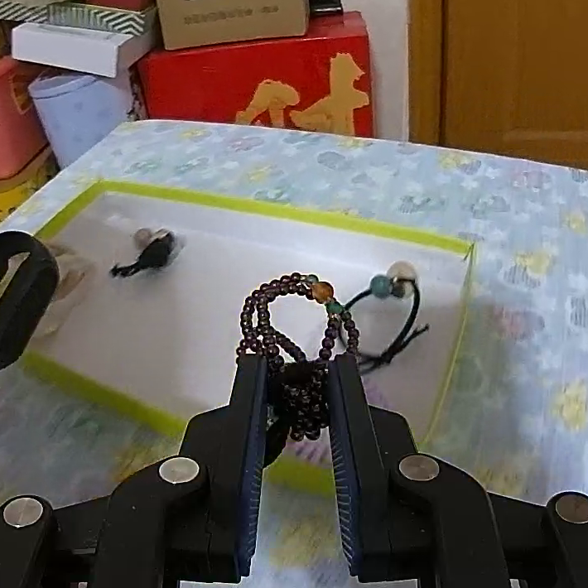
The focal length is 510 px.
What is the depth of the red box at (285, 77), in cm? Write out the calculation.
Real span ~ 39.3 cm
Opposite edges: (142, 84), (371, 73)
Apparent span = sqrt((371 - 142)**2 + (84 - 73)**2) = 229 px
Distance = focal length * real span / apparent span = 510 * 39.3 / 229 = 87.5 cm
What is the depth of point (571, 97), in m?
0.92
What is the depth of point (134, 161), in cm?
46.2
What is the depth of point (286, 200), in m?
0.38
